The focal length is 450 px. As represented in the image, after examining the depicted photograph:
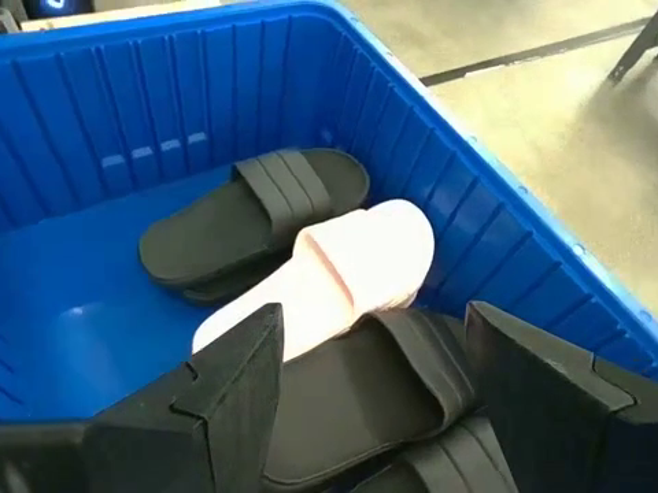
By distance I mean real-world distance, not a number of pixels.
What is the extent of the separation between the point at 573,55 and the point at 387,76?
109.14 inches

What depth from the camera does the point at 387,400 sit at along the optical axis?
343 millimetres

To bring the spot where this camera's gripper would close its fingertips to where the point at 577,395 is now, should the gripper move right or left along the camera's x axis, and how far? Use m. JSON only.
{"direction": "right", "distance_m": 0.023}

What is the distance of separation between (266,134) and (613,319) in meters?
0.441

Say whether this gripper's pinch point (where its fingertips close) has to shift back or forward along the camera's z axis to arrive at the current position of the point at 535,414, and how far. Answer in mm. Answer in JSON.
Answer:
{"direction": "back", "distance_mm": 32}

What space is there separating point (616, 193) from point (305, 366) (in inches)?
84.62

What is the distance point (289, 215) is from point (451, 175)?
0.502 feet

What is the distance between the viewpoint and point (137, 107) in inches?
18.13

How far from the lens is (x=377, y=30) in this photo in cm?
240.5

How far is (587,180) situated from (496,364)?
226.4 centimetres

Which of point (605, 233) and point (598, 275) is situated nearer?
point (598, 275)

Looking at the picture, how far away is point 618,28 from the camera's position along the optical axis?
2930 mm

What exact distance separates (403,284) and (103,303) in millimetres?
312

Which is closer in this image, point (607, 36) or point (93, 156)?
point (93, 156)

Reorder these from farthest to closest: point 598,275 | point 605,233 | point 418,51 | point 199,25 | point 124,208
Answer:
1. point 418,51
2. point 605,233
3. point 124,208
4. point 199,25
5. point 598,275

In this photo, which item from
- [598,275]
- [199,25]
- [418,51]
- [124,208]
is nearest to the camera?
[598,275]

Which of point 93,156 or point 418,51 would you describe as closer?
point 93,156

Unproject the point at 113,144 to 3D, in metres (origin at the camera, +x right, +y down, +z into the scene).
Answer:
(-0.228, -0.108, 0.478)

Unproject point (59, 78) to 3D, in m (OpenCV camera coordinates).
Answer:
(-0.237, -0.148, 0.398)

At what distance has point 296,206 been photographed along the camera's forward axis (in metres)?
0.422

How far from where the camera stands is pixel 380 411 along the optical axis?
1.106 ft

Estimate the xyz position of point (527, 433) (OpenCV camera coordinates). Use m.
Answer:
(0.036, 0.034, 0.079)

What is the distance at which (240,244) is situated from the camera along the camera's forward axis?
450 millimetres

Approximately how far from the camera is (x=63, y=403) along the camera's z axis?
16.40 inches

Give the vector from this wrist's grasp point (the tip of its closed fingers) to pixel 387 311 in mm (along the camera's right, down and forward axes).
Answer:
(35, 37, 267)

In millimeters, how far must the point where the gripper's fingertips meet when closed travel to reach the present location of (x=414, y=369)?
245

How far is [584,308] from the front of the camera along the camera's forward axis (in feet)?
1.091
